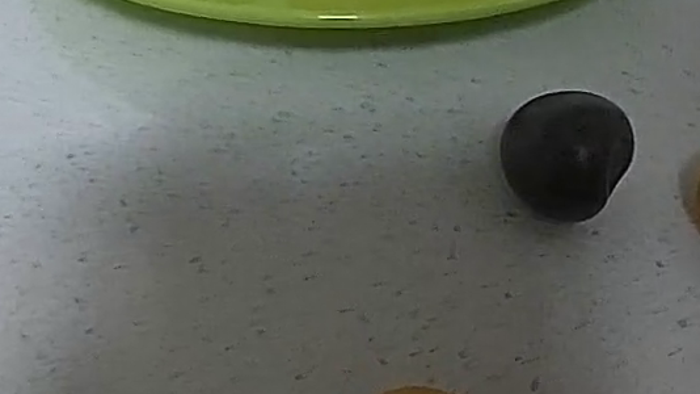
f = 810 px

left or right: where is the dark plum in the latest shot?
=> Right
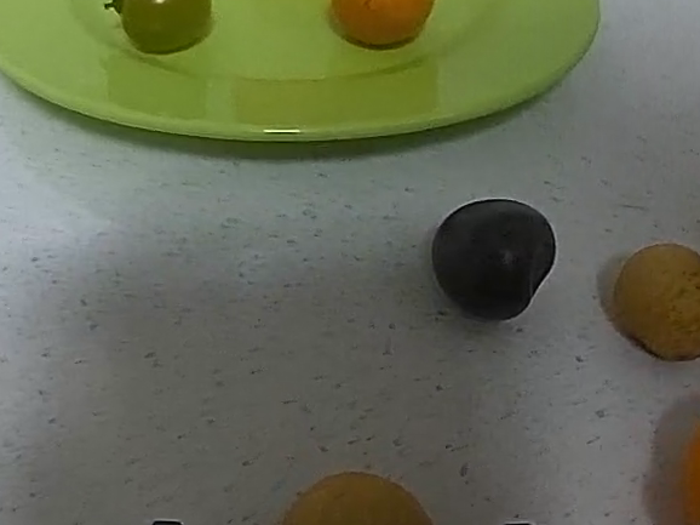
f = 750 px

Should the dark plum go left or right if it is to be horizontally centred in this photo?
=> Left
